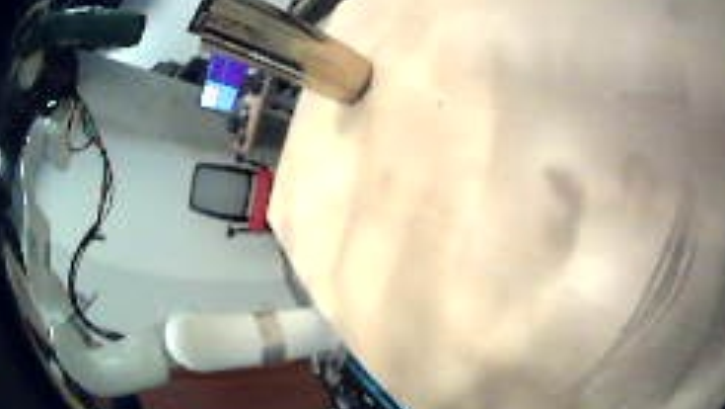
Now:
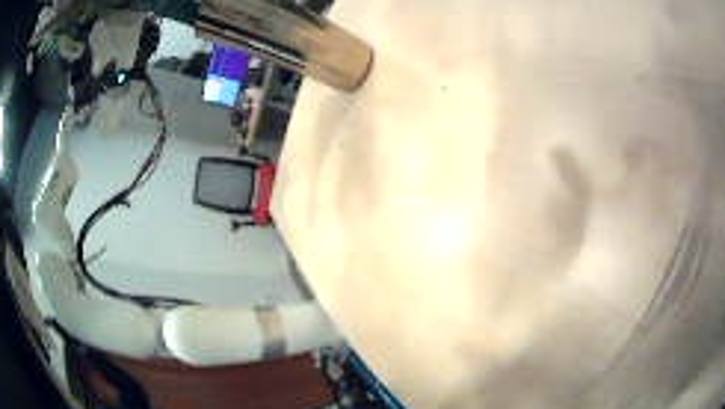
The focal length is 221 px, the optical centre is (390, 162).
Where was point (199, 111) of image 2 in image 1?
[197, 116]
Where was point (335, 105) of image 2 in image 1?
[334, 117]
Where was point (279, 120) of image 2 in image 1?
[277, 127]
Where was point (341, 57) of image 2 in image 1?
[340, 71]
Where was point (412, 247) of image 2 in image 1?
[411, 257]
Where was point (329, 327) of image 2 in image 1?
[328, 332]
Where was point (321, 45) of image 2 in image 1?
[319, 58]
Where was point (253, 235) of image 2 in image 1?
[249, 241]
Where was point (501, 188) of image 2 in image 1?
[496, 201]
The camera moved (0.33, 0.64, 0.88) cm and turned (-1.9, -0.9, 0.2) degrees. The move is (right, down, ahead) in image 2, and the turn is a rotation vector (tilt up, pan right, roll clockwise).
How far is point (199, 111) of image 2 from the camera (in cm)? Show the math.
Same point in image 1: (197, 116)
Lens distortion: too large to triangulate
Depth by eye ~ 188.4 cm
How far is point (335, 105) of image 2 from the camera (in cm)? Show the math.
Same point in image 1: (334, 117)
Lens distortion: small
Corrected for the turn = (334, 117) rotated by (1.9, 0.9, -0.2) degrees = (337, 110)
Shift in y = 110 - 105 = 5 px, too small to triangulate
Depth by eye ~ 43.2 cm
